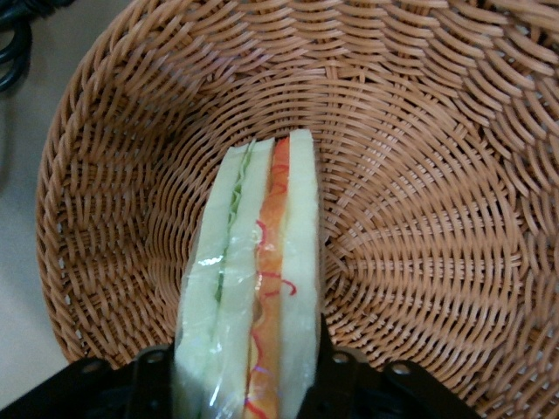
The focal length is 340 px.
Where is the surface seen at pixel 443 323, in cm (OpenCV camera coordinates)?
(8.7, 5.9, 18.2)

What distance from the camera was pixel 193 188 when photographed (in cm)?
20.6

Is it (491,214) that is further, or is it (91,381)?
(491,214)

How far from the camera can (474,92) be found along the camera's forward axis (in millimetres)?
154

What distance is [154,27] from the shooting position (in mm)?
157

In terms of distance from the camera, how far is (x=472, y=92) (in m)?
0.15

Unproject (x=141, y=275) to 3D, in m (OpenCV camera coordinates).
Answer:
(-0.090, 0.039, 0.216)

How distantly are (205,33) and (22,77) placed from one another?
0.16 m

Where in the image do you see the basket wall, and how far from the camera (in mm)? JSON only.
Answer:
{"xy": [419, 105], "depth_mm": 169}

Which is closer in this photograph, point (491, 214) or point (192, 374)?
point (192, 374)

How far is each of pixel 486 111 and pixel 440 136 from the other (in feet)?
0.07

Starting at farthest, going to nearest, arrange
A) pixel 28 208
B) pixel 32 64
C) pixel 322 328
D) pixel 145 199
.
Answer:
pixel 28 208
pixel 32 64
pixel 145 199
pixel 322 328

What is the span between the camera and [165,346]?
0.12 metres

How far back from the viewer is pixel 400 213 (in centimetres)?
18.0

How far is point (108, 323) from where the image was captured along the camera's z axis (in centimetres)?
20.2

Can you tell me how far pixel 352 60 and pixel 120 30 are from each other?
4.43 inches

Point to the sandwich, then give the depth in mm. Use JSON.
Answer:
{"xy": [258, 288], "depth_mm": 122}

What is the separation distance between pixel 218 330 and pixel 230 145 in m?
0.12

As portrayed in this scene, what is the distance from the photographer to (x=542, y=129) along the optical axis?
142 millimetres
